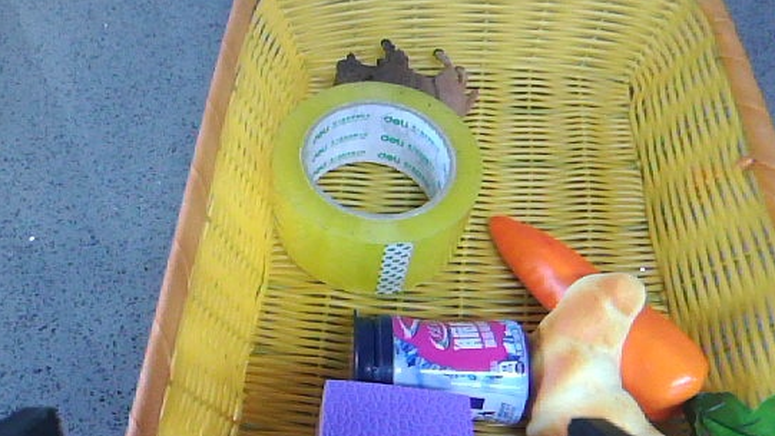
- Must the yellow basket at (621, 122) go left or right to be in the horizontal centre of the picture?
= left
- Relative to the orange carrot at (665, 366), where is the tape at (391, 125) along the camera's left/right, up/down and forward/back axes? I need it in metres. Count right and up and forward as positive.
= [-0.114, +0.129, +0.085]
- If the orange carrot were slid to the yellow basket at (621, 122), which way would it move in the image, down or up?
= up
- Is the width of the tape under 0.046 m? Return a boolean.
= false
